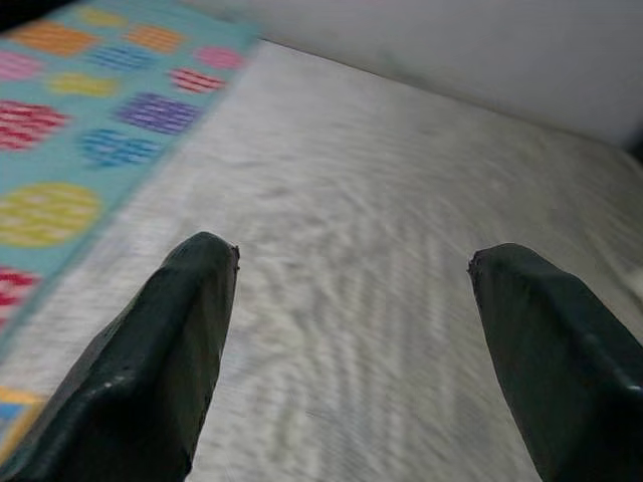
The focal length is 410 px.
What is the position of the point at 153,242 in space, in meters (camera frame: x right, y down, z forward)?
(-0.228, 0.004, 0.553)

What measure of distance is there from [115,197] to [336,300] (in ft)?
1.159

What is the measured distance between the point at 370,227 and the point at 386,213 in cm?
5.8

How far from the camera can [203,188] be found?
66.0 centimetres

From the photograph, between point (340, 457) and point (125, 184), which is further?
point (125, 184)

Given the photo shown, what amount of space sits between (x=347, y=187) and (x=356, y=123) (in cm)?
26.4

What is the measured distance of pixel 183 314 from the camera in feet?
0.218

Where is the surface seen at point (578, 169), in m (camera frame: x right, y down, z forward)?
(0.679, -0.186, 1.079)

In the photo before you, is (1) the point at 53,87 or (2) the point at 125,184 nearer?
(2) the point at 125,184

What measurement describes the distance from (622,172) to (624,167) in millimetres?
42

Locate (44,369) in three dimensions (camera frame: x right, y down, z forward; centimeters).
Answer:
(-27.3, 12.8, 40.4)

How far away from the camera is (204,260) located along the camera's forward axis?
8.2cm

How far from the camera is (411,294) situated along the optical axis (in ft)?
1.972

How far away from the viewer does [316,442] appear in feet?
1.368

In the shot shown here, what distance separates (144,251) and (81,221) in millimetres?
96

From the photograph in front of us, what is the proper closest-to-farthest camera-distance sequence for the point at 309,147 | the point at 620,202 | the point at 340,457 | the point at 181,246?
1. the point at 181,246
2. the point at 340,457
3. the point at 309,147
4. the point at 620,202

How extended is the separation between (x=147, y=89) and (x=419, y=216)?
59.8 centimetres

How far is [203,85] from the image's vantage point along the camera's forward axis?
0.900 metres

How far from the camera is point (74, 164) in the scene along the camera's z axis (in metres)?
0.624

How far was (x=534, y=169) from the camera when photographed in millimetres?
1016

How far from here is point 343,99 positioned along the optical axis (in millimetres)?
1027

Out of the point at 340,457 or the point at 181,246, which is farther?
the point at 340,457

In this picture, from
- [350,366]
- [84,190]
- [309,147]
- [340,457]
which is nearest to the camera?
[340,457]
